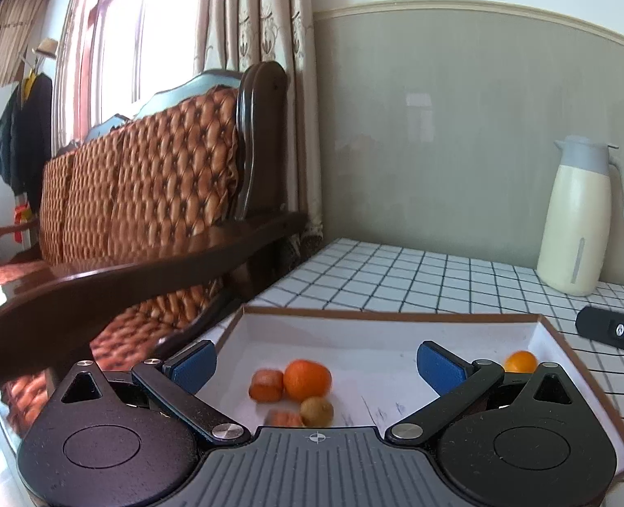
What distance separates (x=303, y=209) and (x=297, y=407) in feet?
1.71

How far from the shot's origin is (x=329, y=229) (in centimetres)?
73.6

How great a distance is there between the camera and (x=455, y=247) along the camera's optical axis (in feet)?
1.98

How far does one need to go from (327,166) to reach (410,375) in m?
0.54

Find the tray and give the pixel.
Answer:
(382, 318)

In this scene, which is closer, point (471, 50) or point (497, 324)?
point (497, 324)

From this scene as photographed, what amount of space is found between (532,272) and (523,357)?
0.35 m

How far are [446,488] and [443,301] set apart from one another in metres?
0.40

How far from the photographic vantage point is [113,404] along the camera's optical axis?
0.06 metres

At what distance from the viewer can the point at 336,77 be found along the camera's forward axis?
0.61 m

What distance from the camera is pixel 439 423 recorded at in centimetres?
6.0

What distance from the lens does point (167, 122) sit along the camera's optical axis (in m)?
0.65

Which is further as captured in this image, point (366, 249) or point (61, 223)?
point (61, 223)

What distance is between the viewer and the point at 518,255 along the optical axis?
53.8 cm

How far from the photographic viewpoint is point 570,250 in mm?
373

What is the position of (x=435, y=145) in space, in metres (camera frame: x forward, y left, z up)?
(0.566, -0.253, 0.226)

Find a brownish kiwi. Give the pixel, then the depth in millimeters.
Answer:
(316, 411), 204 millimeters

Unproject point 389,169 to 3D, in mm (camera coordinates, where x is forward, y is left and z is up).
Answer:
(628, -166, 183)

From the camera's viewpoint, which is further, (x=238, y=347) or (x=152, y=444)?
(x=238, y=347)
